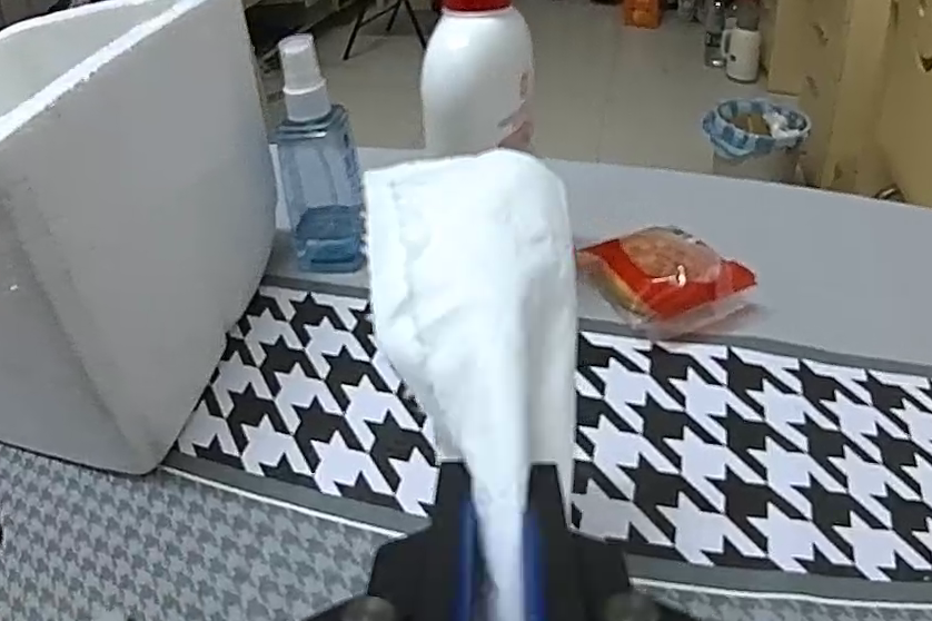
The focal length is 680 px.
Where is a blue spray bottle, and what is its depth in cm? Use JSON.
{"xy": [316, 173], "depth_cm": 33.6}
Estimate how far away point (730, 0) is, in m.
2.60
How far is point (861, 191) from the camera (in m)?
1.30
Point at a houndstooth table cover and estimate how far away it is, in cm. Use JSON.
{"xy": [773, 439], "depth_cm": 26.7}
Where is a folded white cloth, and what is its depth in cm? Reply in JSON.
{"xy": [486, 305], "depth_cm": 12.2}
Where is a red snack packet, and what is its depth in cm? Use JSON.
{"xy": [667, 274], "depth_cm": 31.7}
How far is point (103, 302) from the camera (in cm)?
22.0
